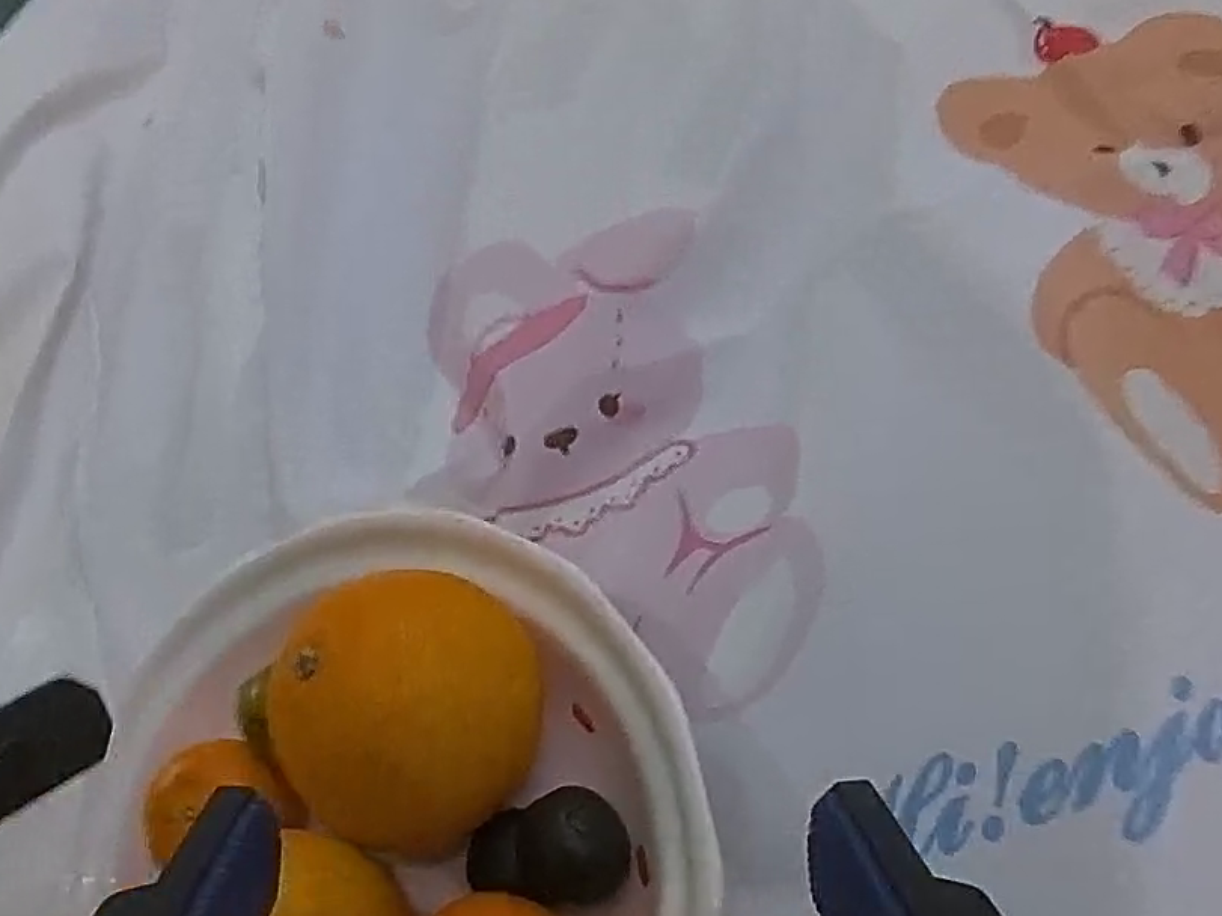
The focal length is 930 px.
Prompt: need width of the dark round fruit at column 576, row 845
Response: I'd say 0.9 inches.

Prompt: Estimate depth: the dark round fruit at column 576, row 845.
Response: Roughly 7.3 inches from the viewpoint.

